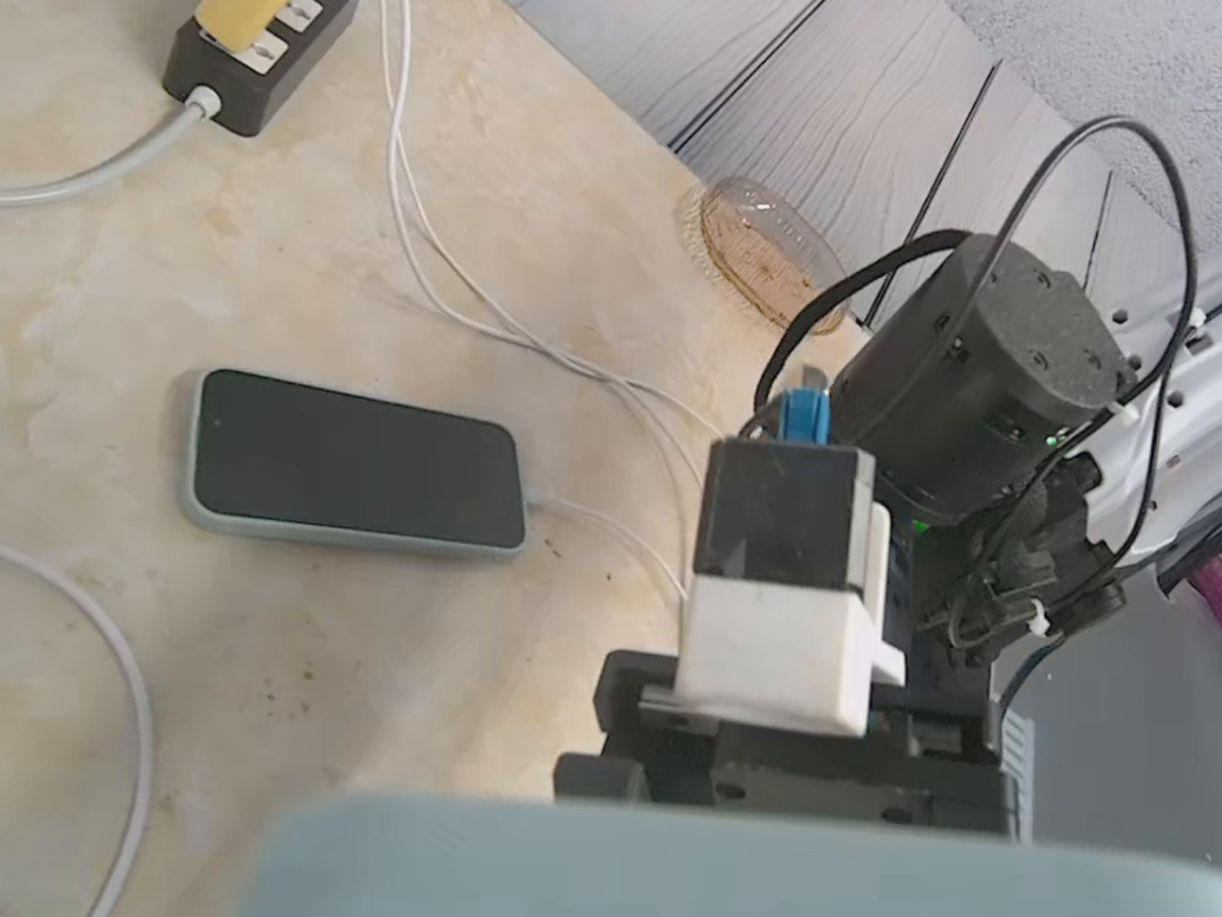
Query: What's the phone @ (307,464)'s width? A rough figure will do.
Result: Approximately 7 centimeters.
Query: Can you tell how far the phone @ (307,464) is from the camera? A rough figure will do.
Result: Approximately 40 centimeters.
Query: Measure longest side of the phone @ (307,464). A rough figure will do.
Result: Approximately 15 centimeters.
